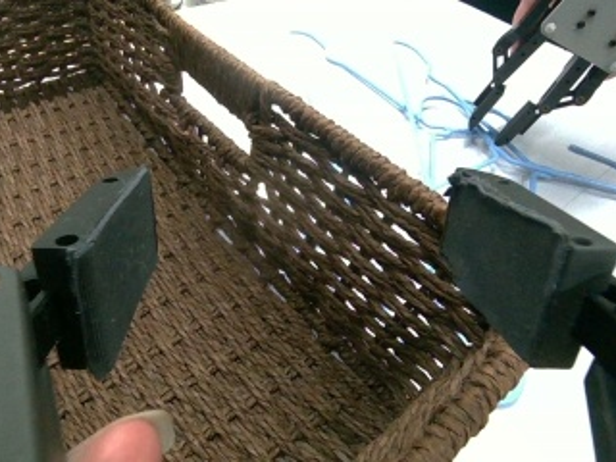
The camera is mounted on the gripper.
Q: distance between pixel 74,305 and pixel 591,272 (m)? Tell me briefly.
It comes to 0.09 meters.

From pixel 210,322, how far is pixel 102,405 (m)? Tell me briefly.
About 0.07 meters apart.

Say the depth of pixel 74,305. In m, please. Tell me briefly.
Around 0.07 meters.

